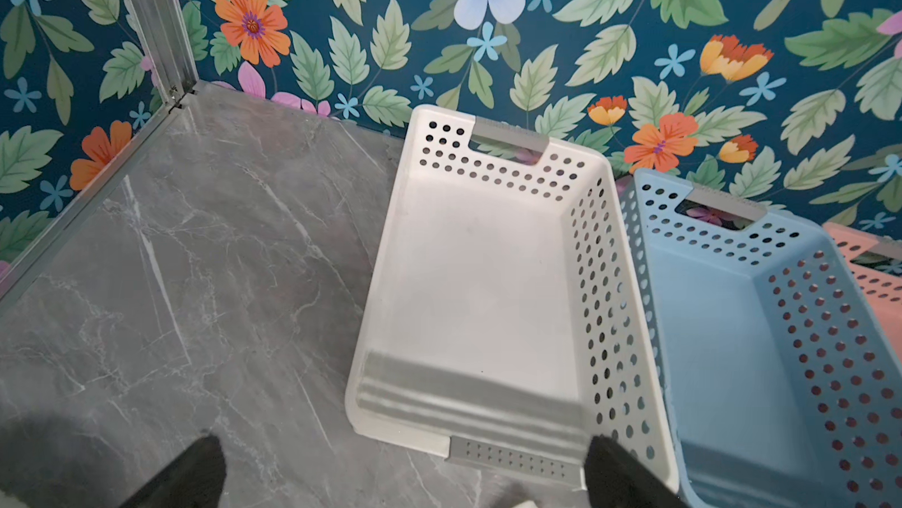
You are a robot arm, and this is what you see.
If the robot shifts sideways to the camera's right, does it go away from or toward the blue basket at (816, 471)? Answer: Toward
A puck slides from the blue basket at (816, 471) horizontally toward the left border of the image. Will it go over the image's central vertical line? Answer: Yes
